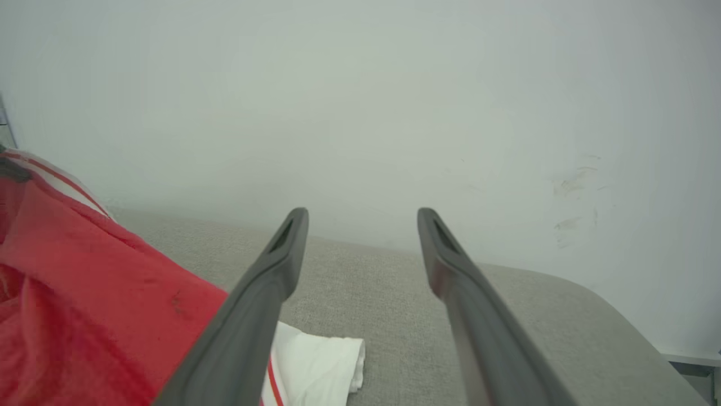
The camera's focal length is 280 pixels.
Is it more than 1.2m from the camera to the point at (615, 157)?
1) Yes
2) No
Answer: 2
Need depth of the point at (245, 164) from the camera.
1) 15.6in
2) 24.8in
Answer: 2
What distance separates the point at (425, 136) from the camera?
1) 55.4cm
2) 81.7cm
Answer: 1
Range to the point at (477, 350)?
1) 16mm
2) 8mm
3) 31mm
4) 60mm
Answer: 4
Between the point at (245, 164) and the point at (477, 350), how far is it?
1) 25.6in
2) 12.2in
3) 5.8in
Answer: 1
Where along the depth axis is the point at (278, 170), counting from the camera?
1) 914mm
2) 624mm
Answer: 2
